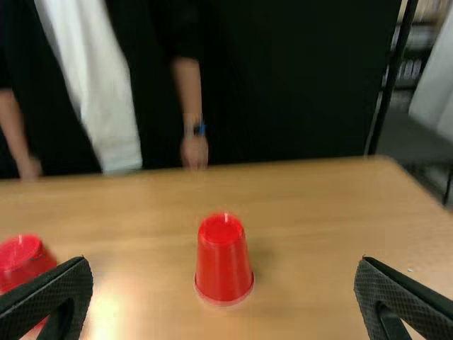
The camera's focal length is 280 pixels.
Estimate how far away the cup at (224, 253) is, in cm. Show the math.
True size ≈ 13.7 cm
Edges: (224, 213), (224, 305)
Size in pixels = 305 − 213 = 92 px
Depth = focal length × true size / size in pixels = 280 × 13.7 / 92 = 41.7 cm
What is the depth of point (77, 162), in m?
0.734
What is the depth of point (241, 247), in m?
0.376
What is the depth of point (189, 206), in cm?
59.0
